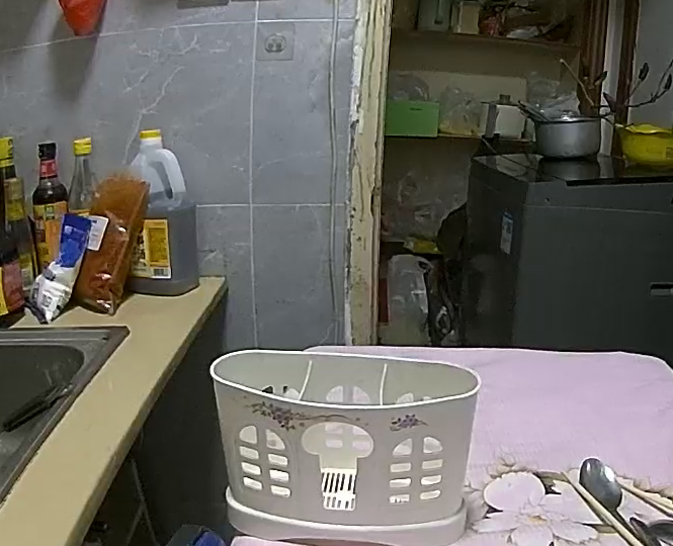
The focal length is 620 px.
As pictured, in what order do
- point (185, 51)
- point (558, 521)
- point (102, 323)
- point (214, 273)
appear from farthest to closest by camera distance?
point (214, 273) > point (185, 51) > point (102, 323) > point (558, 521)

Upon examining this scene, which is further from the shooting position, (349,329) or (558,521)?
(349,329)

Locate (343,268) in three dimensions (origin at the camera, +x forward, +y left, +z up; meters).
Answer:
(1.039, -0.011, 0.007)

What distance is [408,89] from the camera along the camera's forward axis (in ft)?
7.077

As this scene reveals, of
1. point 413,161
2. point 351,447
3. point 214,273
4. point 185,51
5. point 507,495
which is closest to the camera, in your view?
point 351,447

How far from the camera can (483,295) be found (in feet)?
5.520

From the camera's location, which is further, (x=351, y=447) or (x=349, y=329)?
(x=349, y=329)

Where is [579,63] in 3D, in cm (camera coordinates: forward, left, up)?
(206.4, -83.8, 78.9)

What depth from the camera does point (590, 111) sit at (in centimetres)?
204.7

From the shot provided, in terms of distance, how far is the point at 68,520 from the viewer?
449mm

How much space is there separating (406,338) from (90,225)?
48.76 inches

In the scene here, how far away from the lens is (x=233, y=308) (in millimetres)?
1059

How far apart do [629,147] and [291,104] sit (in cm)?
96.0

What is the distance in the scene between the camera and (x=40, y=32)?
93.4 centimetres

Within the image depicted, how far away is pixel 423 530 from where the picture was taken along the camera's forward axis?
0.423 metres

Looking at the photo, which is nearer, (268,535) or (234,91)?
(268,535)

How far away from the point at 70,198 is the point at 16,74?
25.1 cm

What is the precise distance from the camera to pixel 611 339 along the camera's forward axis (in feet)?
4.730

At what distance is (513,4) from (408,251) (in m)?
1.000

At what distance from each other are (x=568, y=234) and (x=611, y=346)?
0.330 meters

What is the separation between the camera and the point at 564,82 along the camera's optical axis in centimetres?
214.0

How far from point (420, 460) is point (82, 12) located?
84.4 cm

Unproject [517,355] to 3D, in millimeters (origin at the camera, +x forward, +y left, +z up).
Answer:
(737, -221, -100)
